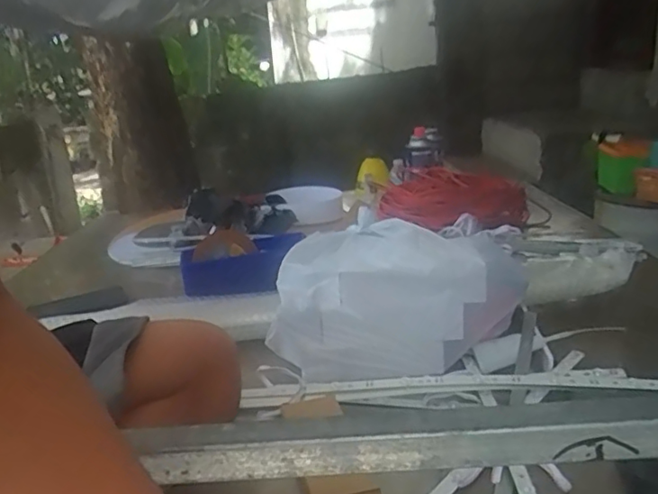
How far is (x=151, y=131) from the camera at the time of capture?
6.792ft

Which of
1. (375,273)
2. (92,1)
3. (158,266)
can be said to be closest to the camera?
(375,273)

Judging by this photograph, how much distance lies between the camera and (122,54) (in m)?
1.964

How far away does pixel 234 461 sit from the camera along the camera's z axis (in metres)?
0.263

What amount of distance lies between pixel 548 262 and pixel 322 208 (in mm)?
612

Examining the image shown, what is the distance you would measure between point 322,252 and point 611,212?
205.6cm

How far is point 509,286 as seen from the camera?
705 mm

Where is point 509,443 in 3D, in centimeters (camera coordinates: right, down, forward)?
(8.0, 8.7, 26.0)

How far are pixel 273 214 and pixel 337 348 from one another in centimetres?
59.0

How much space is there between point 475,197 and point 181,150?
4.284 ft

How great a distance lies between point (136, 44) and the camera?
1.975 m

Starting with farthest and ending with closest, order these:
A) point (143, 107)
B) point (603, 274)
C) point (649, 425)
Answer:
point (143, 107) > point (603, 274) > point (649, 425)

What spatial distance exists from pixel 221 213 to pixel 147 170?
0.890 metres

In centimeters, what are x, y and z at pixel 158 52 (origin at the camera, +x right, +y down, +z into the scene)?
(-61.4, -70.0, 202.5)

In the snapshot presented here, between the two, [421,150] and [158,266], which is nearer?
[158,266]

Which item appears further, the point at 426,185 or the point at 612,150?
the point at 612,150

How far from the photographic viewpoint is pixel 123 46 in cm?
195.5

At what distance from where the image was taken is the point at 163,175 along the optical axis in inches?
82.94

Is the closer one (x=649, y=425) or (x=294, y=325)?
(x=649, y=425)

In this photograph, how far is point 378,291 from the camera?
656 millimetres

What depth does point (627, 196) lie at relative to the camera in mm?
2325

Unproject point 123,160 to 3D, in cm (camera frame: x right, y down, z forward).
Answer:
(-77.0, -32.6, 209.7)

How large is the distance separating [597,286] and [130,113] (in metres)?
1.740
